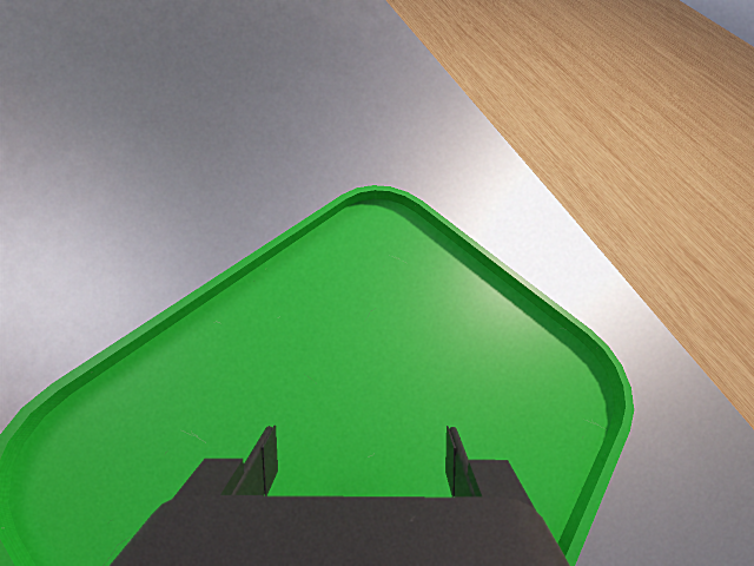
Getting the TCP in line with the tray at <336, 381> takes 19 millimetres to the left and 5 millimetres up.
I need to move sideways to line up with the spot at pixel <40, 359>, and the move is 186 millimetres to the left.
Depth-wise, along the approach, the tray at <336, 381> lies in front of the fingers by 58 millimetres.
